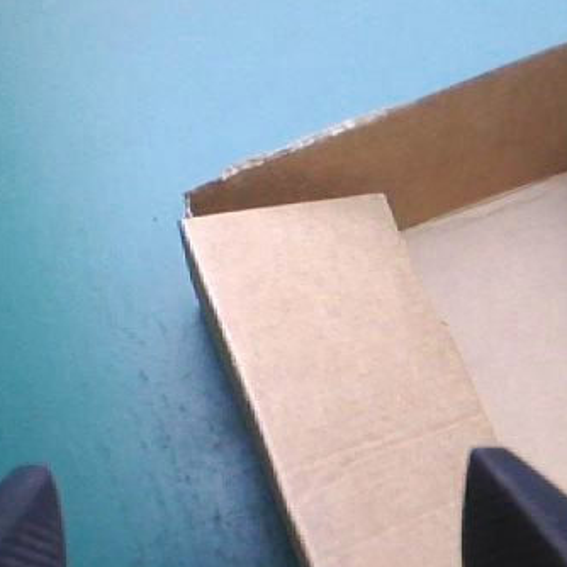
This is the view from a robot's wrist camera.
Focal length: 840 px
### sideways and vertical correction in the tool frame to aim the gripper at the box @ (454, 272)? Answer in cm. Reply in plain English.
Go 9.5 cm right and 5.7 cm down.

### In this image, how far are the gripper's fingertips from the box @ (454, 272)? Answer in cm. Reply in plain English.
Roughly 29.5 cm.

